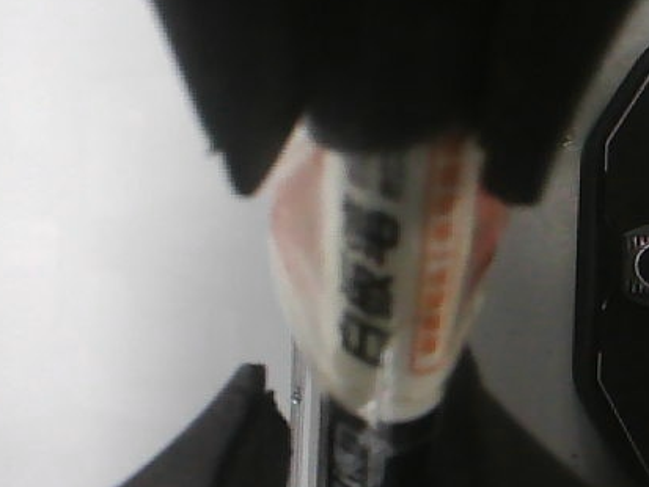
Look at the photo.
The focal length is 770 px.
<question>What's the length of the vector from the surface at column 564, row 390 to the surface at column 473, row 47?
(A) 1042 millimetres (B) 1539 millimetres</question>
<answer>(A)</answer>
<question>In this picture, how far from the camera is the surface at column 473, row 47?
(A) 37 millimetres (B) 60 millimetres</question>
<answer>(B)</answer>
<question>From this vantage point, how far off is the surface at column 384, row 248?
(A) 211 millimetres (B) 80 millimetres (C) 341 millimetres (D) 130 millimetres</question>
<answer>(B)</answer>
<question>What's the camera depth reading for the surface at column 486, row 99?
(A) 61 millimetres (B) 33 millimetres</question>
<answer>(A)</answer>
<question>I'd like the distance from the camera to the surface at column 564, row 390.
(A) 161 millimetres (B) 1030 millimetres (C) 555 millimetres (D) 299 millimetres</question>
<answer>(B)</answer>
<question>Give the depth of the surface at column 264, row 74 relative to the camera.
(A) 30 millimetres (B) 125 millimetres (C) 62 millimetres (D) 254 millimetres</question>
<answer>(C)</answer>
